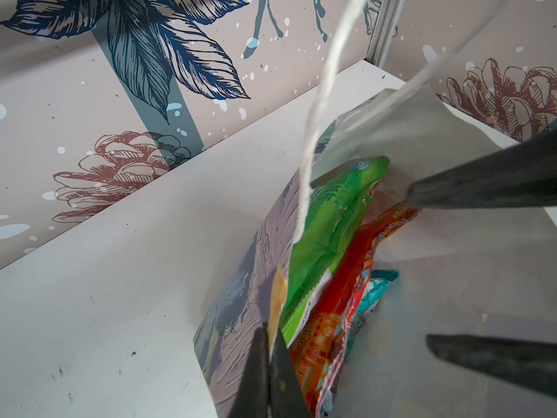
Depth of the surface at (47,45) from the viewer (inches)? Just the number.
10.9
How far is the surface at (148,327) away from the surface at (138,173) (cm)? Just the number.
27.7
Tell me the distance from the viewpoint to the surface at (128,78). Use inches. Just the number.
14.0
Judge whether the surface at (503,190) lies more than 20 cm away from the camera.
Nope.
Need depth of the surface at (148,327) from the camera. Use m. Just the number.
0.338
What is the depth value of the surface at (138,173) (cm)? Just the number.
46.0
